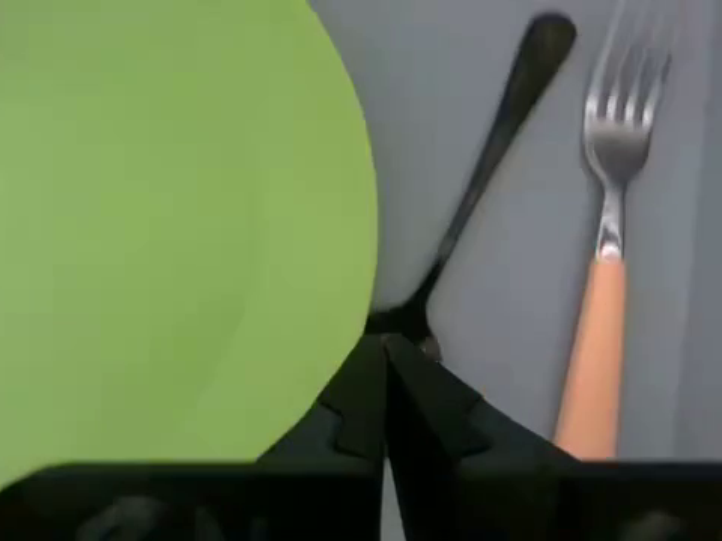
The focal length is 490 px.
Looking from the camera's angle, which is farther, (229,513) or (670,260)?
(670,260)

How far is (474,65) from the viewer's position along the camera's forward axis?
0.182 meters

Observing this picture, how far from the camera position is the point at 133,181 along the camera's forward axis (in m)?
0.177

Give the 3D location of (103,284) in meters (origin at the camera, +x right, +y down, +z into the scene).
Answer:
(-0.095, 0.005, 0.172)

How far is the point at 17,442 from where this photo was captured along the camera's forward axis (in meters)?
0.164

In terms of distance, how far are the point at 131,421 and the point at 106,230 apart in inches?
2.75

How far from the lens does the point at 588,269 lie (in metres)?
0.171

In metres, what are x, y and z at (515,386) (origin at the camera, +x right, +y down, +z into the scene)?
(0.052, 0.040, 0.167)

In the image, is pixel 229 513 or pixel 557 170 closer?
pixel 229 513

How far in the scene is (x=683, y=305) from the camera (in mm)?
163

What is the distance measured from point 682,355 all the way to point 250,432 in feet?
0.466

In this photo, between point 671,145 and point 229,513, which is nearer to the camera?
point 229,513

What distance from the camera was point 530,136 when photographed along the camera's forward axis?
17.8 centimetres

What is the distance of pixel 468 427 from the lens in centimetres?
6.4

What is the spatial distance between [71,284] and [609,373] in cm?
19.0

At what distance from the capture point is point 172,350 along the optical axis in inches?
6.63

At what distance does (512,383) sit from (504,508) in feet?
0.421

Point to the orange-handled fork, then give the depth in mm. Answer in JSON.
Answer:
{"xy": [600, 257], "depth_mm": 168}
